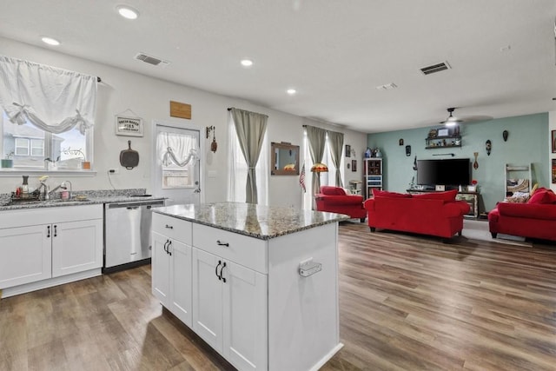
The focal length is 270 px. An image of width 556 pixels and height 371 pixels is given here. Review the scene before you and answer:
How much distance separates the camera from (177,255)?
2.10m

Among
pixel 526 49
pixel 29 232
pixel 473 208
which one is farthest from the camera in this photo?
pixel 473 208

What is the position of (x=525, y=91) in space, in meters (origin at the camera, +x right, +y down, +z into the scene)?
(4.51, -1.71, 4.92)

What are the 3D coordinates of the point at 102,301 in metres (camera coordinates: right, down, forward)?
(-1.67, 1.11, 2.58)

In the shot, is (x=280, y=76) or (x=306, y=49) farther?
(x=280, y=76)

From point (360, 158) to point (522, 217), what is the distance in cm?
520

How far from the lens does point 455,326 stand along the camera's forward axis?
7.05ft

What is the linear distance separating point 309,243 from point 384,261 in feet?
8.40

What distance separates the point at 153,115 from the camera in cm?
418

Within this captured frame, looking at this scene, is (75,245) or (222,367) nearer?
(222,367)

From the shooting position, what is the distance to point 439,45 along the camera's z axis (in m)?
3.19

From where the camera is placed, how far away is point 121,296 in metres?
2.69

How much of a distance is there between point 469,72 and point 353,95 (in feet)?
5.97

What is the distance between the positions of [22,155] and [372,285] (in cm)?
428

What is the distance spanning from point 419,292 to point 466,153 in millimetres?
6757

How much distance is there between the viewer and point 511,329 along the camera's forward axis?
2088mm

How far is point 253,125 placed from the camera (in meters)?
5.55

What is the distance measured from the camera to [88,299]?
2645mm

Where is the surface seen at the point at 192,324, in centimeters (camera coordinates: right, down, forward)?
(-62, 100, 194)

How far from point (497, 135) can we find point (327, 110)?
490cm

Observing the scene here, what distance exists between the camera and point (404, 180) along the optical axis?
8.96m

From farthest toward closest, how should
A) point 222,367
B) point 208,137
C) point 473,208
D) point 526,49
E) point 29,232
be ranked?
point 473,208 > point 208,137 > point 526,49 > point 29,232 > point 222,367

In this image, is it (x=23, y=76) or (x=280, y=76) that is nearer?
(x=23, y=76)
